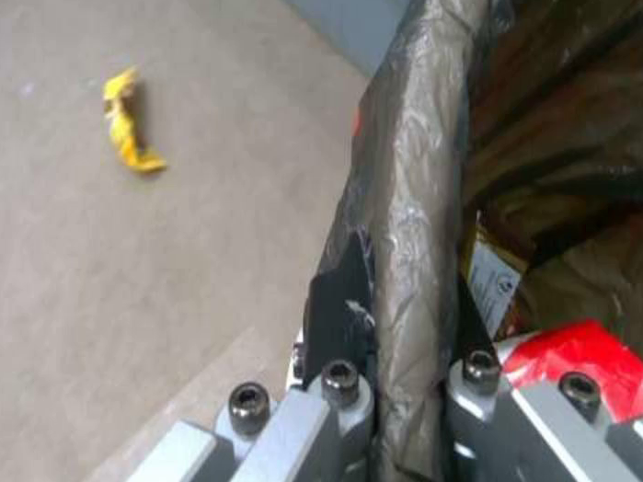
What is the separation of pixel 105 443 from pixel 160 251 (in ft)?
0.635

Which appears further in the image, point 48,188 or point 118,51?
point 118,51

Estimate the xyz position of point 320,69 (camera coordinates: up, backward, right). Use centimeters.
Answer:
(20.8, -73.9, 0.0)

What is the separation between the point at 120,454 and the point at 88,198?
30.4 cm

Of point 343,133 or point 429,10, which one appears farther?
point 343,133

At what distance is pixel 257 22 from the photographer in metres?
0.811

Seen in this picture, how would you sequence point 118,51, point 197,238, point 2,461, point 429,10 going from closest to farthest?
point 429,10 → point 2,461 → point 197,238 → point 118,51

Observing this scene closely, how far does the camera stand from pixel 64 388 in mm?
509

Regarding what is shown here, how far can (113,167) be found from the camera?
67.0 cm

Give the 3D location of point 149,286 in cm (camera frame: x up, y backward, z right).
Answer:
(-4.4, -56.6, -21.6)

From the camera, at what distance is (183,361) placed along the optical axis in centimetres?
51.4

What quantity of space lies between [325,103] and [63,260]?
40.6 centimetres

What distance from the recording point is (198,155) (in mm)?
669

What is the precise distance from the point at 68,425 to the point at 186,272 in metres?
0.184

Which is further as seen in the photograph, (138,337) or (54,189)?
(54,189)

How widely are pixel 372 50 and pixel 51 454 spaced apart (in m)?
0.540

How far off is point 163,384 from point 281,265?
0.175 m

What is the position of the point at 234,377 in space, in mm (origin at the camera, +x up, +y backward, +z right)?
(-116, -502, -97)

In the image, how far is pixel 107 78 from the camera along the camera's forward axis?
0.769 metres

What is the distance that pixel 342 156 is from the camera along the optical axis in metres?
0.651

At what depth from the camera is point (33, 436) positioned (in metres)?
0.484

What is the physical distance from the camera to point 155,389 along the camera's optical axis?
0.500m

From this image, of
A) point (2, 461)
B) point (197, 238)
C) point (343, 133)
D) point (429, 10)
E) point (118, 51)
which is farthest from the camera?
point (118, 51)
